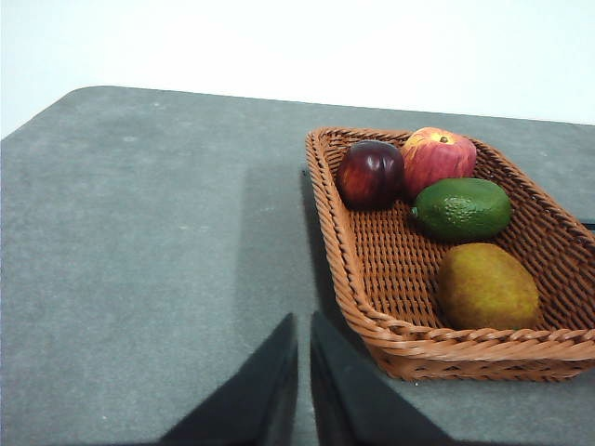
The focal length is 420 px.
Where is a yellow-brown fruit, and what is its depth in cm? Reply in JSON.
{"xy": [488, 287], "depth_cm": 25.3}
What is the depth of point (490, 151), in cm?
42.3
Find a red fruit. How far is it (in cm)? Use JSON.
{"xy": [437, 157], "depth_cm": 37.7}
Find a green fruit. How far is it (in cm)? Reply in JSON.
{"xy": [464, 208], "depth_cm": 33.9}
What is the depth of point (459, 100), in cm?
73.8
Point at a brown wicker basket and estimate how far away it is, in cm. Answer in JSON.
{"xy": [372, 317], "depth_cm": 20.7}
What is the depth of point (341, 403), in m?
0.076
